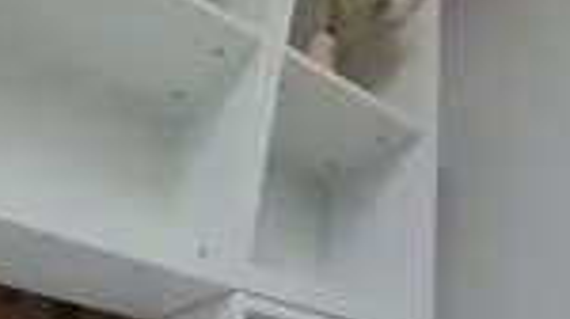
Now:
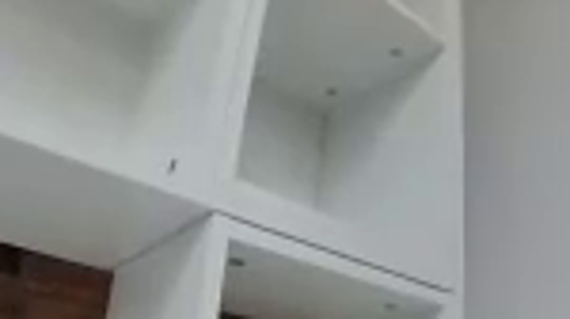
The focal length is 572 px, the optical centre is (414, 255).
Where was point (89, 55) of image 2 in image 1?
[131, 147]
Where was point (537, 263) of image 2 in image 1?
[511, 307]
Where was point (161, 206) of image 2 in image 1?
[193, 286]
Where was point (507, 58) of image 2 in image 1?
[490, 122]
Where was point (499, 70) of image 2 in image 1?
[483, 132]
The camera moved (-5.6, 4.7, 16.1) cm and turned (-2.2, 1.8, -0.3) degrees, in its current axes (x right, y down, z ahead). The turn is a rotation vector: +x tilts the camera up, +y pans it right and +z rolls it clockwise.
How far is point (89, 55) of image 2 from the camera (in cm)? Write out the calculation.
Match in image 1: (131, 147)
Lens distortion: too large to triangulate
Depth ≈ 61.3 cm
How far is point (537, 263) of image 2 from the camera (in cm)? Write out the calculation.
Match in image 1: (511, 307)
Lens distortion: small
With the camera's turn undone = (511, 307) rotated by (2.2, -1.8, 0.3) degrees = (492, 285)
Shift in x = 492 - 537 = -45 px
Pixels from centre = 492 - 414 = 78 px
Depth = (focal length × move right - pixels from centre × move ahead) / shift = (572 × (-5.6) - 78 × 16.1) / (-45) = (-3203.2 - 1255.8) / (-45) = -4459 / (-45) = 99.1 cm
